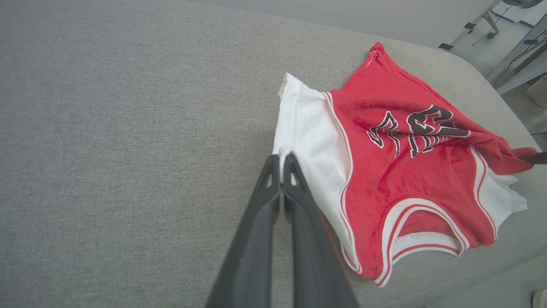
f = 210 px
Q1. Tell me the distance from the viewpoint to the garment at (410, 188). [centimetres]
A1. About 26.6 cm.

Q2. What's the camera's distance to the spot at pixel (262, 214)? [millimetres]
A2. Roughly 70 mm.

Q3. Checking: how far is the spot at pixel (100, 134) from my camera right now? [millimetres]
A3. About 203 mm.

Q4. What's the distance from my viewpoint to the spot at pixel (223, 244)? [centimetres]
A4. Somewhere near 19.1 cm.

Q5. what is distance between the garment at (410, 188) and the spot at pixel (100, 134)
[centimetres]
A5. Around 36.2 cm, point to point.

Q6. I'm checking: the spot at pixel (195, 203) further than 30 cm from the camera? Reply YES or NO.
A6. NO

